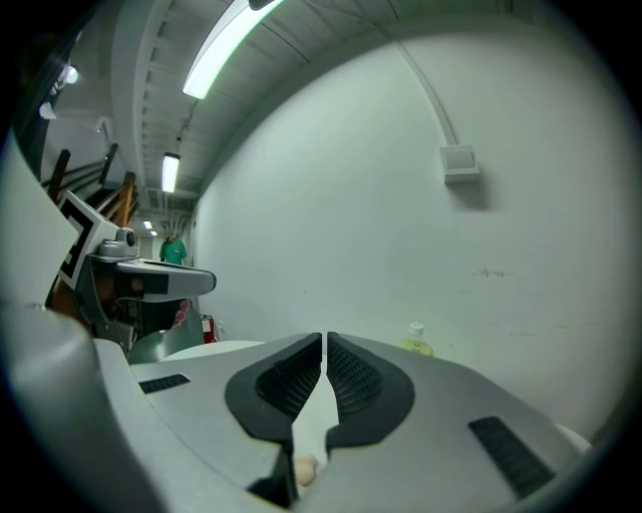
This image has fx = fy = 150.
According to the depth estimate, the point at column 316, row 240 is 57.1 cm from the camera.
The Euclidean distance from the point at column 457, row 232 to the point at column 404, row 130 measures 35.6 cm.
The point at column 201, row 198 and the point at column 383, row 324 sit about 321.6 cm from each other.
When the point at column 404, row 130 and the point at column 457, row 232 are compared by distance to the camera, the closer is the point at column 457, row 232.
